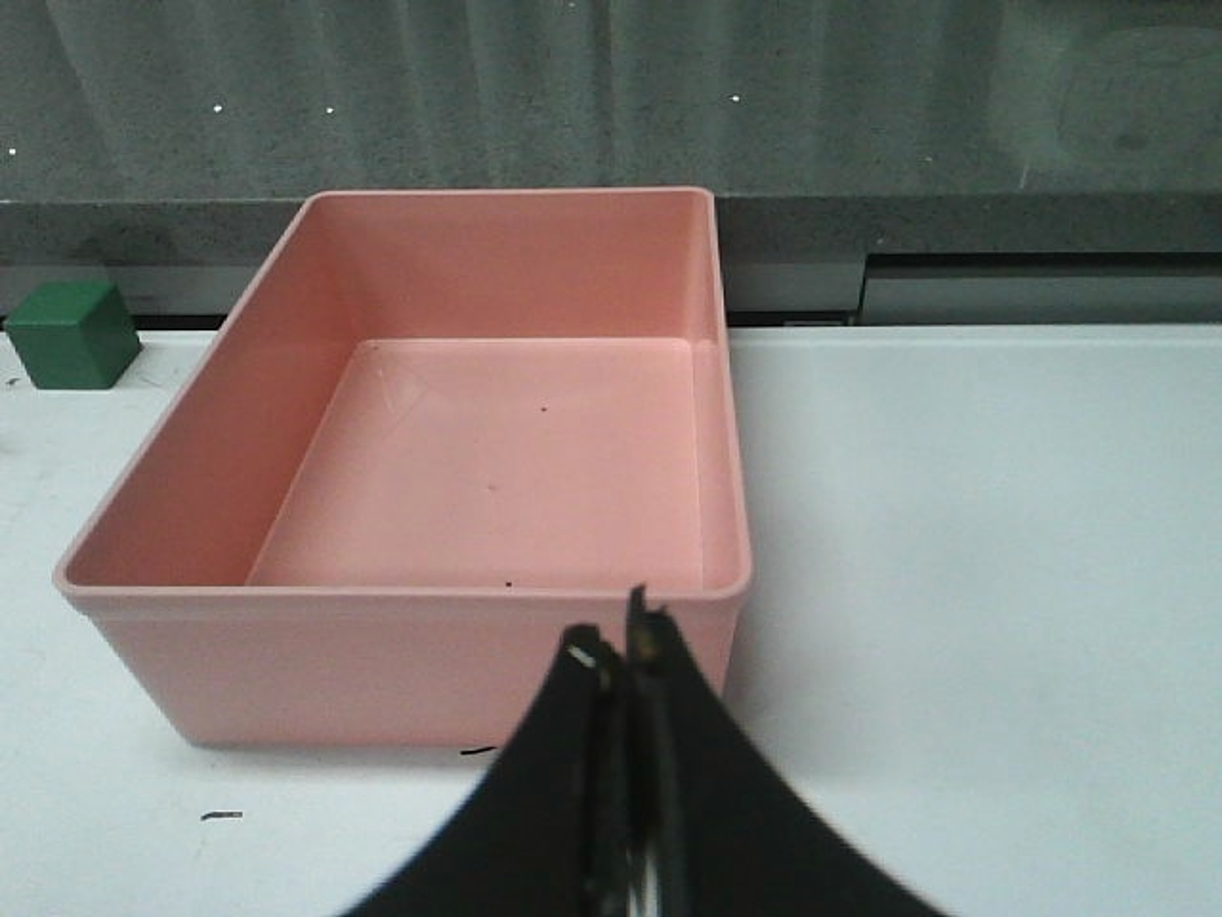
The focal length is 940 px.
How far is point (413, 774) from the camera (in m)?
0.371
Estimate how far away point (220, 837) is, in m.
0.354
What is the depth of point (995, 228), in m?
0.562
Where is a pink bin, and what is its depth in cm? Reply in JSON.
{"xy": [451, 428], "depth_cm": 53.8}
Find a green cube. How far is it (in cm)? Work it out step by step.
Position in the image: (73, 339)
Edge pixels: (47, 284), (102, 387)
Size in the image = √((102 - 47)² + (387 - 284)²) = 117 px
Physical size ≈ 7.2 cm
Distance = focal length × physical size / size in the image = 940 × 7.2 / 117 = 57.8 cm
